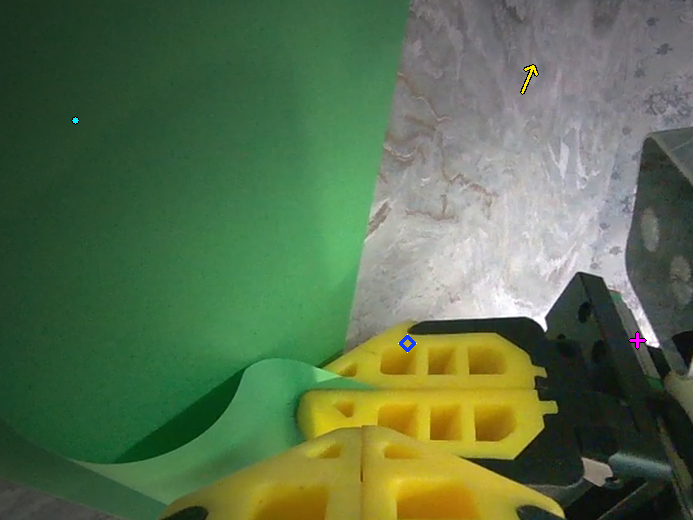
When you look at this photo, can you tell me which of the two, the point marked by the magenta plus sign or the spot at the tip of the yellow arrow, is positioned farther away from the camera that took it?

The spot at the tip of the yellow arrow

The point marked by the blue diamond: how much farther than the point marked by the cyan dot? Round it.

0.07 metres

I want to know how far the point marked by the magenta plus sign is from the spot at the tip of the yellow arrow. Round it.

0.16 metres

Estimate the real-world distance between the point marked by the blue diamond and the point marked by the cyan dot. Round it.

0.10 metres

